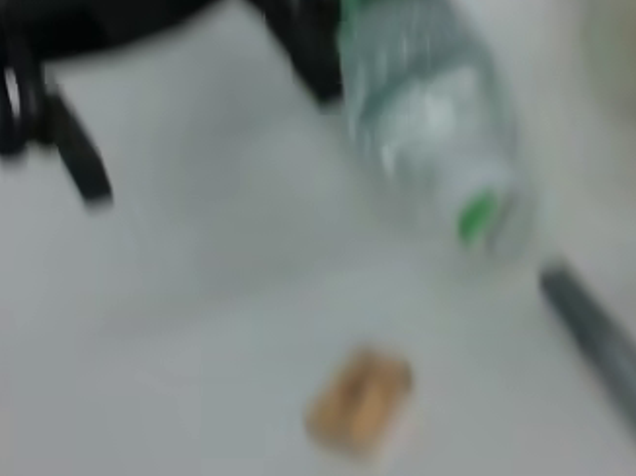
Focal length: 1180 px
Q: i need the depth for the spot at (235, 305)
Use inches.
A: 16.8
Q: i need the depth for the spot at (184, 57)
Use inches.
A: 21.5
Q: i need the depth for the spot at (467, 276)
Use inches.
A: 15.9
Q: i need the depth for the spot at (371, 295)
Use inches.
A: 16.1
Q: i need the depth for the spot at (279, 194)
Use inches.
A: 18.1
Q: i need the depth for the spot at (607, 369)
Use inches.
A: 13.6
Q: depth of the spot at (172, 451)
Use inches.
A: 15.3
